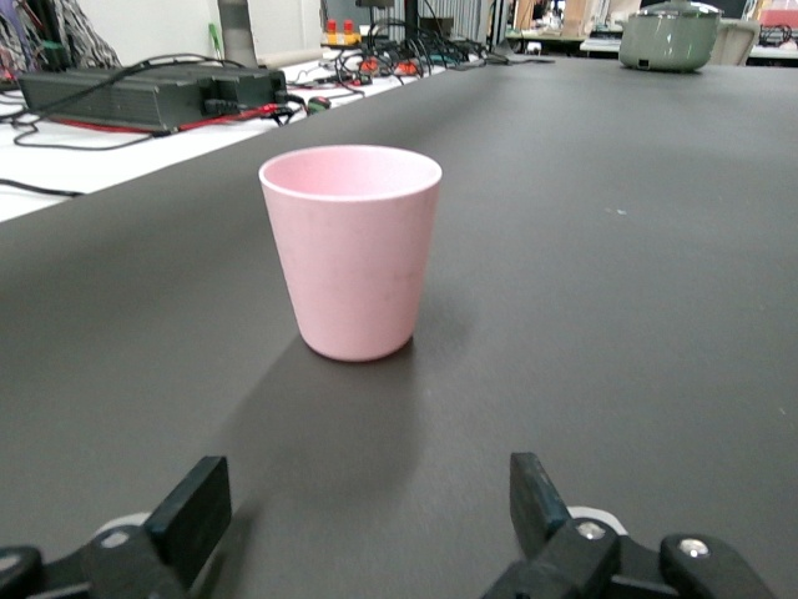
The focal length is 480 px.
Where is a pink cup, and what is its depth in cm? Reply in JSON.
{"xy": [350, 209], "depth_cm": 17.5}
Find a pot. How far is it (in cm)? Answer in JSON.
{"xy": [668, 36], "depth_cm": 128.8}
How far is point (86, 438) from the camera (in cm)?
18.4
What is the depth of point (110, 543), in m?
0.103
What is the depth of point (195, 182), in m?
0.453
